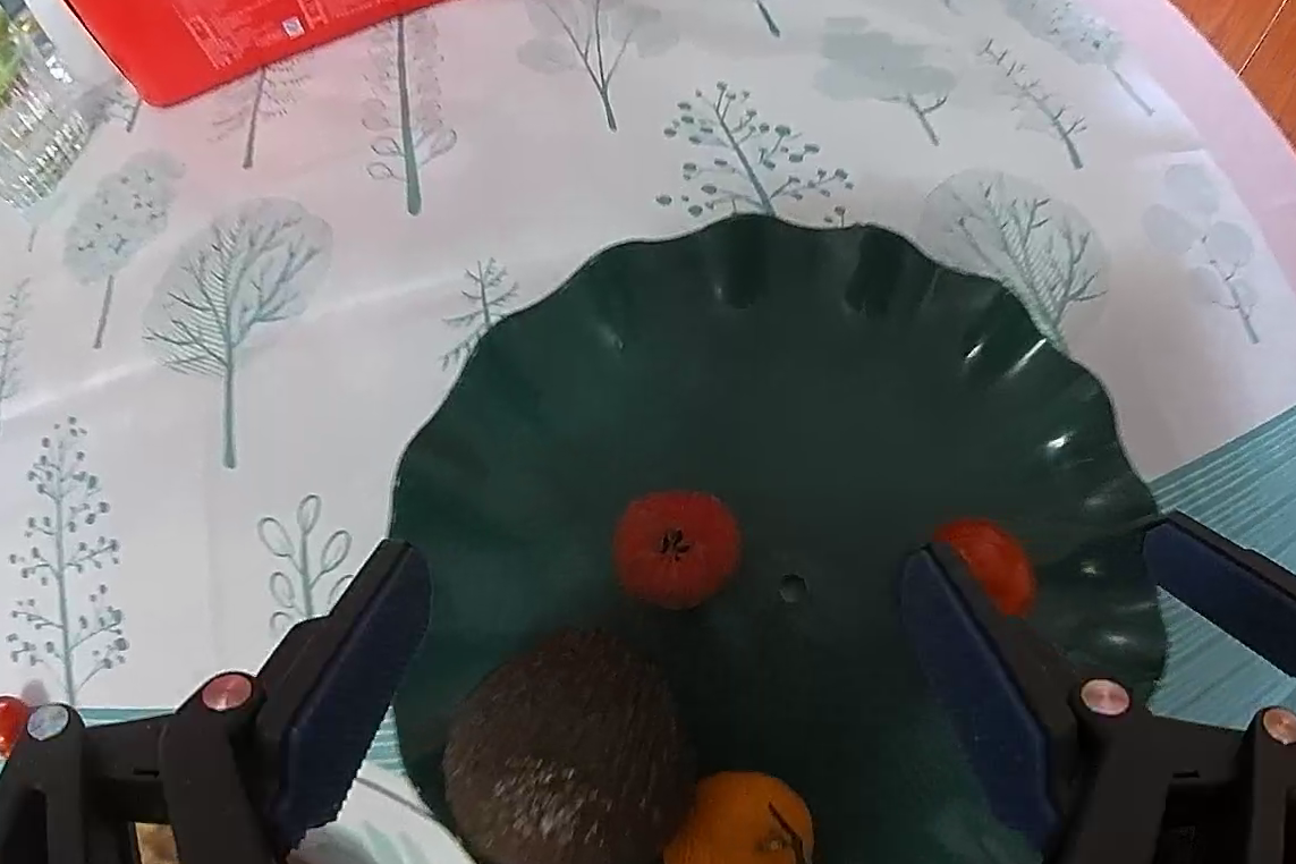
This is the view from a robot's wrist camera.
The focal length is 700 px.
[request] For my lab report, what is the width of the small red fruit at pixel (677, 538)?
a. 3.4cm b. 5.7cm
[reply] a
[request] Guess how far the dark green plate is from the lens.
a. 22.2cm b. 5.5cm c. 11.1cm
[reply] a
[request] Say how far the small red fruit at pixel (677, 538) is from the yellow fruit at pixel (740, 849).
a. 18.3cm b. 8.4cm c. 12.4cm
[reply] b
